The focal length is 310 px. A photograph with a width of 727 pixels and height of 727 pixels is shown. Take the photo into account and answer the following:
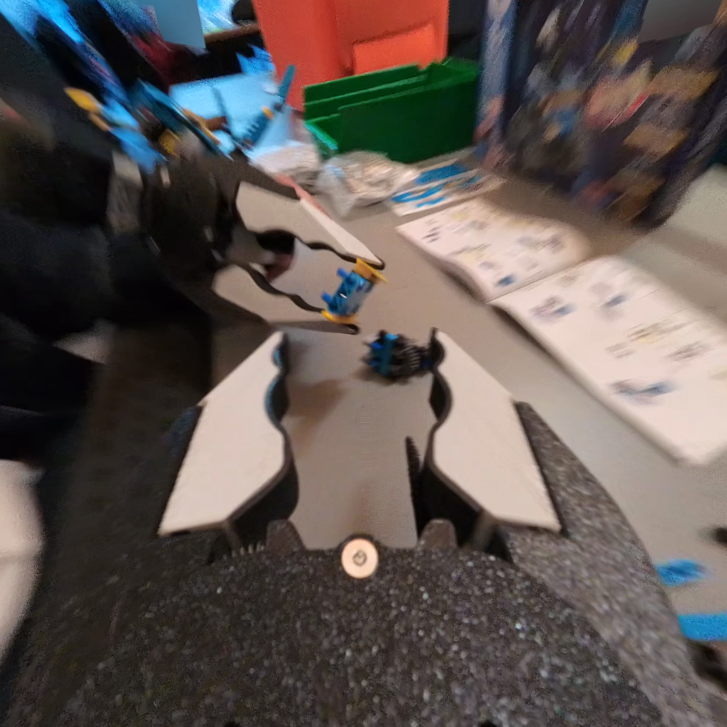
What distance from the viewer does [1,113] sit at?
118 millimetres

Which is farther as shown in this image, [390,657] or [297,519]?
[297,519]

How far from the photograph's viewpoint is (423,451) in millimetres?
217

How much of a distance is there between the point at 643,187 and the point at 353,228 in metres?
0.331

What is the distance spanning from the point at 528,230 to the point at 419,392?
24.2 cm

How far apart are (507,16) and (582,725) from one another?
616 mm

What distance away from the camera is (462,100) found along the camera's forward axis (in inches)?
19.83

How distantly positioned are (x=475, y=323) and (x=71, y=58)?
3.385m

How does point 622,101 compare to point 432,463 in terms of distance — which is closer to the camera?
point 432,463

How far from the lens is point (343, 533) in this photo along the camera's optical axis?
19.0 cm

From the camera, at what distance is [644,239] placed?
1.110 feet

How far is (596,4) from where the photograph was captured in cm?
29.9

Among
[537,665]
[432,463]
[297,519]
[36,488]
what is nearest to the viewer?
[537,665]

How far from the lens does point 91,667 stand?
43mm

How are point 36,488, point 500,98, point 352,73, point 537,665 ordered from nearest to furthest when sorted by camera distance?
point 537,665
point 36,488
point 500,98
point 352,73

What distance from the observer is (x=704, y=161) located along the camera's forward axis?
12.27 inches

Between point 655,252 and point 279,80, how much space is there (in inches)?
37.90

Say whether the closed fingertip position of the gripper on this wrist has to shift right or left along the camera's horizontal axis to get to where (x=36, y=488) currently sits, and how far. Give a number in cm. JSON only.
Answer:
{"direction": "left", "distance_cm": 28.7}

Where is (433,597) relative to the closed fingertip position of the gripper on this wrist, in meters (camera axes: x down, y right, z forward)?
(0.051, 0.012, -0.105)

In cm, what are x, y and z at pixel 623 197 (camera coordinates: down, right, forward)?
(-19.2, 30.0, 35.2)

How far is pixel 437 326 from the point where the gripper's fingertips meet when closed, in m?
0.158

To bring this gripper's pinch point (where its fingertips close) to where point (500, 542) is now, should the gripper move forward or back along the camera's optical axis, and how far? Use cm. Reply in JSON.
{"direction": "back", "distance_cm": 9.3}

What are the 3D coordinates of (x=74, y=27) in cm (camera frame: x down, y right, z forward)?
(-226.4, -195.0, 205.5)

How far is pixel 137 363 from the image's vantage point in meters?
0.277

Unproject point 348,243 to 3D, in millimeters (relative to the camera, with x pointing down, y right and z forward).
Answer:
(-75, -9, 191)

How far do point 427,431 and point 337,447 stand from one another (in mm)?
67

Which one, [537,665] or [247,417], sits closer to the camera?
[537,665]
